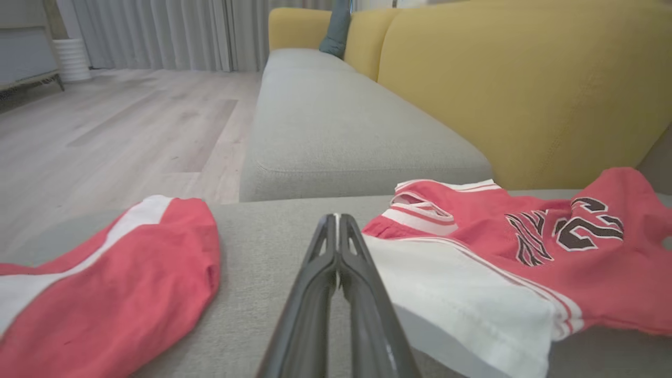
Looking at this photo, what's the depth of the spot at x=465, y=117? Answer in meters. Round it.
0.72 m
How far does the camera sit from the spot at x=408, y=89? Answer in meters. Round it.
1.05 m
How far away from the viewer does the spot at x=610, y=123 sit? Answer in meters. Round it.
0.46 m
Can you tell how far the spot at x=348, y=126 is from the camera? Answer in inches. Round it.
23 in
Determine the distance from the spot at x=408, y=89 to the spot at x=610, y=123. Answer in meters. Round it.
0.71 m
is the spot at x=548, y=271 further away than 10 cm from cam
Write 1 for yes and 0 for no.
1
